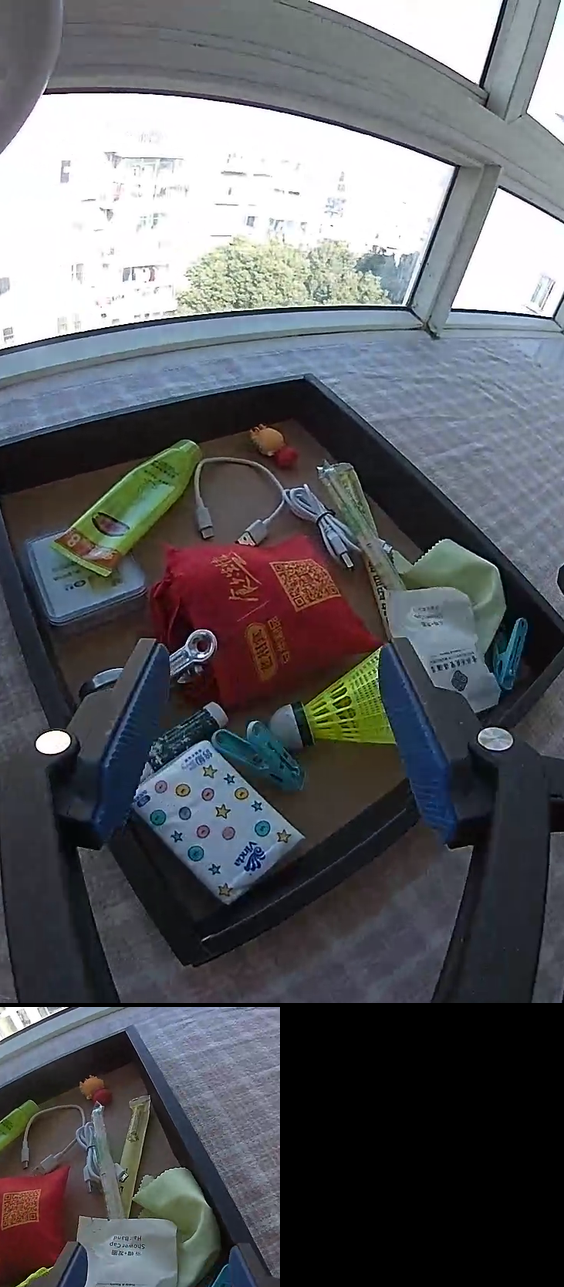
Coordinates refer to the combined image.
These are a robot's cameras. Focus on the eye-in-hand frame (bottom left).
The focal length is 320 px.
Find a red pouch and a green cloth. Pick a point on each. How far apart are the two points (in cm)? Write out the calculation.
Red pouch: at (17, 1225), depth ~ 23.6 cm
Green cloth: at (182, 1214), depth ~ 22.4 cm
Gap across the image ~ 13.1 cm
Depth gap = 23.6 - 22.4 = 1.2 cm
Distance = sqrt(gap across the image**2 + depth gap**2) = sqrt(13.1**2 + 1.2**2) = 13.2 cm
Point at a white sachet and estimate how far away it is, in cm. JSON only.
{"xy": [128, 1281], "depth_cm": 21.1}
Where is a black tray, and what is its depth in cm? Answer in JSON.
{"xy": [188, 1126], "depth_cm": 25.2}
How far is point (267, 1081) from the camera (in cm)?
32.8
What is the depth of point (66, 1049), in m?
0.467
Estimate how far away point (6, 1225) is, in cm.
23.7
